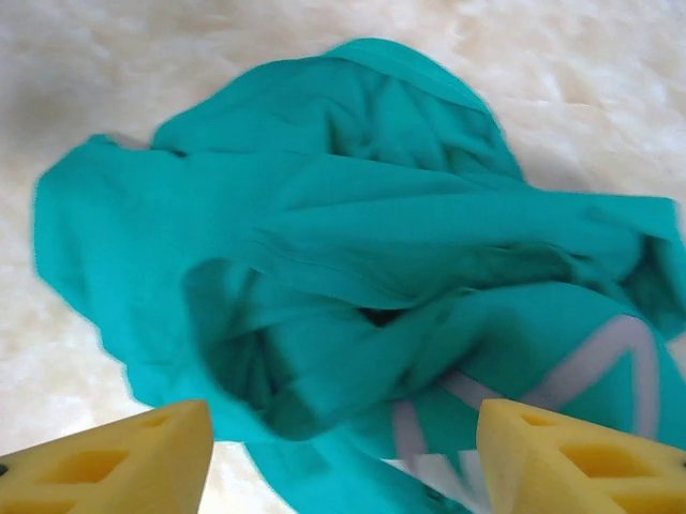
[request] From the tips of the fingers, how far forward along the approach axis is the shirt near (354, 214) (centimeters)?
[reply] Roughly 13.2cm ahead of the tips.
